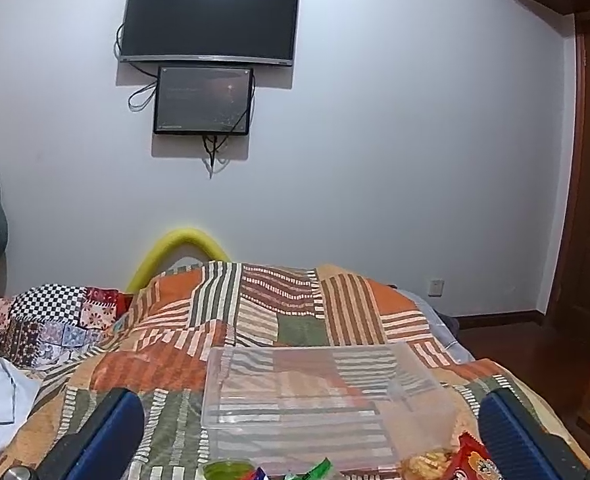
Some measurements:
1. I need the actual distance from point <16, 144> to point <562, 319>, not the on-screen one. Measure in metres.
3.055 metres
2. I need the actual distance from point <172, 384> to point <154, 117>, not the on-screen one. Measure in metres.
1.315 metres
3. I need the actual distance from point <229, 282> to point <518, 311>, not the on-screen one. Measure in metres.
2.127 metres
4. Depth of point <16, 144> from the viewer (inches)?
57.5 inches
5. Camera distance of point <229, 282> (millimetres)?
876 millimetres
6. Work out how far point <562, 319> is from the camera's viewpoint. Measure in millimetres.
2040 millimetres
